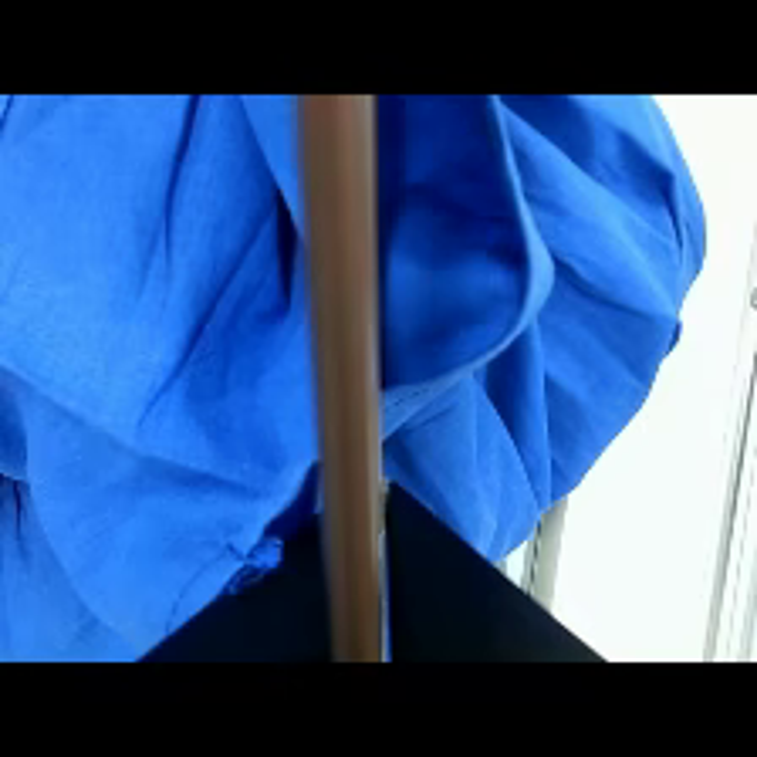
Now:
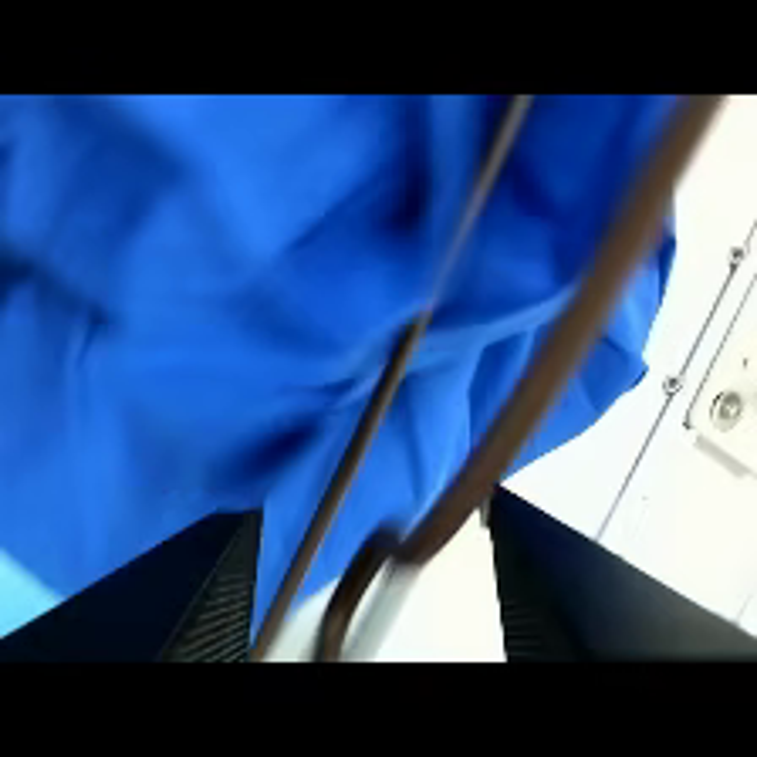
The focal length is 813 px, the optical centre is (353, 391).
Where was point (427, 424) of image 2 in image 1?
[443, 476]
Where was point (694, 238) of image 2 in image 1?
[721, 137]
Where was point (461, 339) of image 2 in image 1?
[439, 385]
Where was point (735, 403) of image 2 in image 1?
out of view
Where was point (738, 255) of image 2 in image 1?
out of view
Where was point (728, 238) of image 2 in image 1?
out of view
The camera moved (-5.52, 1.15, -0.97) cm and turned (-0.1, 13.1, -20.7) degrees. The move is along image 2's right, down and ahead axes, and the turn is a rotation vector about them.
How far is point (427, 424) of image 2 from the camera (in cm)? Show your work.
Match in image 1: (443, 476)
Lens distortion: small
Corrected for the turn = (443, 476) rotated by (0.1, -13.1, 20.7) degrees = (224, 468)
Parallax in x = 224 - 427 = -203 px
Pixels from centre = 224 - 353 = -129 px
Depth = (focal length * move right - pixels from centre * move ahead) / parallax = (813 * (-5.52) - (-129) * (-0.97)) / (-203) = (-4487.76 - 125.13) / (-203) = -4612.89 / (-203) = 22.7 cm
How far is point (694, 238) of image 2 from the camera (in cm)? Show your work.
Match in image 1: (721, 137)
Lens distortion: small
Corrected for the turn = (721, 137) rotated by (0.1, -13.1, 20.7) degrees = (577, 259)
Parallax in x = 577 - 694 = -117 px
Pixels from centre = 577 - 353 = 224 px
Depth = (focal length * move right - pixels from centre * move ahead) / parallax = (813 * (-5.52) - 224 * (-0.97)) / (-117) = (-4487.76 - (-217.28)) / (-117) = -4270.48 / (-117) = 36.5 cm
